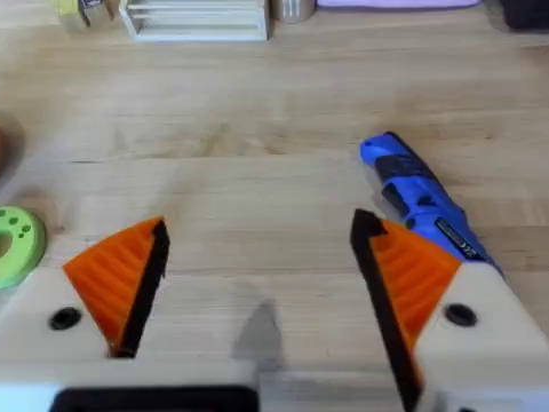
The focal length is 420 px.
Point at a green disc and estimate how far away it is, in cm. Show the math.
Pixel: (0, 250)
Edges: (0, 207), (0, 287)
Apparent span = 287 - 207 = 80 px
Physical span ≈ 9.0 cm
Distance from the camera = focal length · physical span / apparent span = 420 · 9.0 / 80 = 47.2 cm
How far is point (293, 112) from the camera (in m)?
0.51
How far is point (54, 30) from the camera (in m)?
0.61
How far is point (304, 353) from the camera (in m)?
0.39
